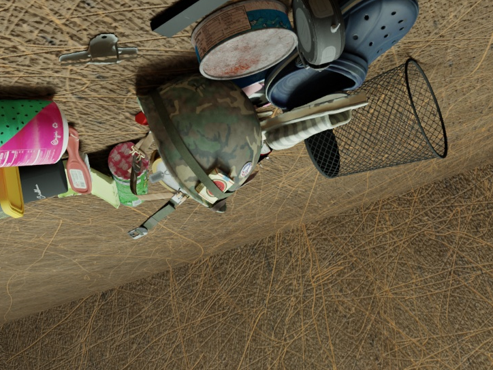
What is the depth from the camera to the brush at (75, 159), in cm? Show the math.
Edges: (68, 127), (82, 194)
Actual size across the view ≈ 11.4 cm
Size in the image = sqrt((82 - 68)^2 + (194 - 127)^2) = 68 px
Focal length ≈ 620 px
Distance = focal length * actual size / size in the image = 620 * 11.4 / 68 = 103.9 cm
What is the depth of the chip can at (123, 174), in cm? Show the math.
Edges: (119, 143), (139, 205)
Actual size across the view ≈ 12.6 cm
Size in the image = sqrt((139 - 119)^2 + (205 - 143)^2) = 65 px
Distance = focal length * actual size / size in the image = 620 * 12.6 / 65 = 120.2 cm
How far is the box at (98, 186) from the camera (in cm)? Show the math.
Edges: (58, 195), (119, 206)
Actual size across the view ≈ 11.9 cm
Size in the image = sqrt((119 - 58)^2 + (206 - 195)^2) = 62 px
Distance = focal length * actual size / size in the image = 620 * 11.9 / 62 = 119.0 cm
